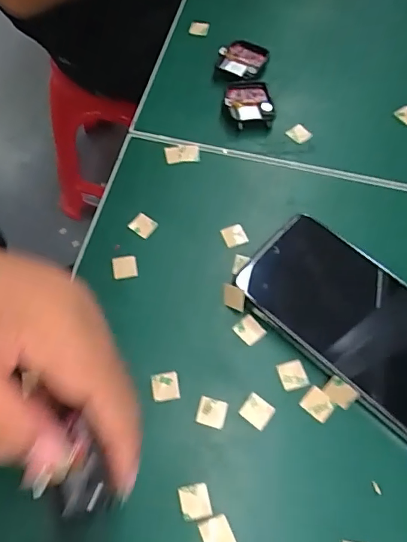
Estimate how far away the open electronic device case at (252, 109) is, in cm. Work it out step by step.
Endpoints: (222, 106), (274, 107)
Real size ≈ 4.2 cm
Size in pixels = √((274 − 222)² + (107 − 106)²) = 52 px
Focal length ≈ 470 px
Distance from the camera = focal length × real size ÷ size in pixels = 470 × 4.2 ÷ 52 = 38.0 cm
